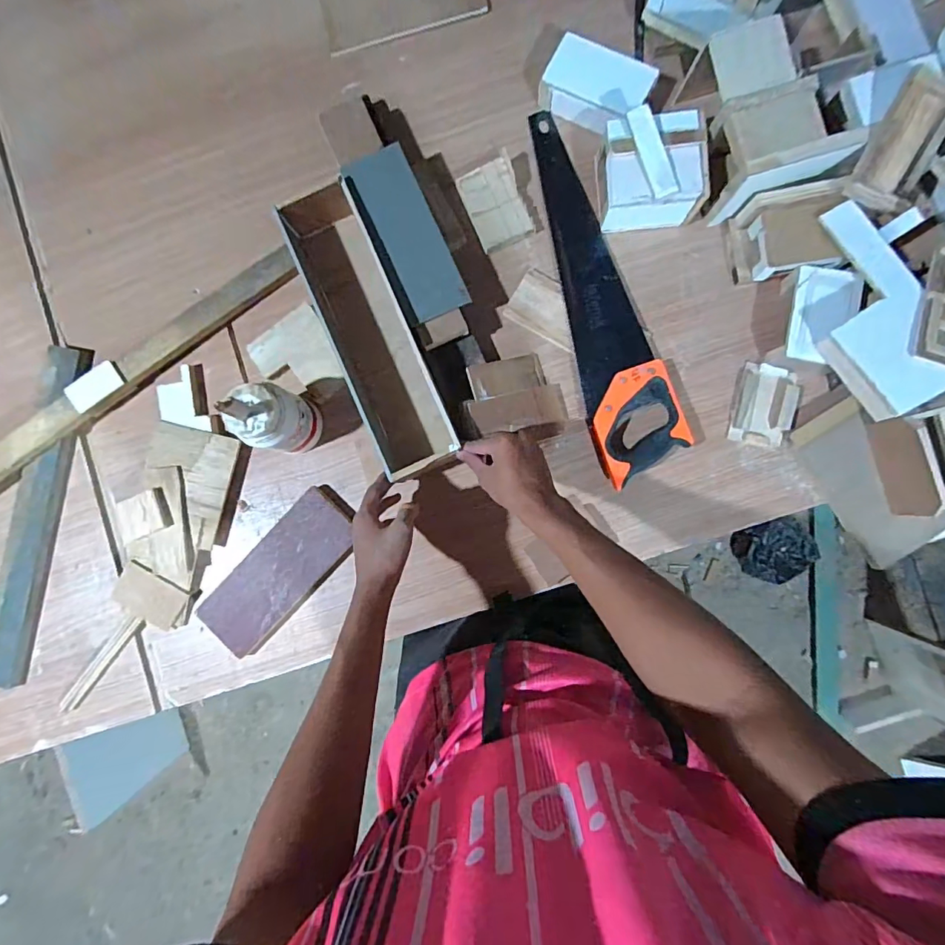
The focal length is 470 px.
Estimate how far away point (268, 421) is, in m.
0.55
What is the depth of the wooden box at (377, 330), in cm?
62.1
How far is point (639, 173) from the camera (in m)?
0.57
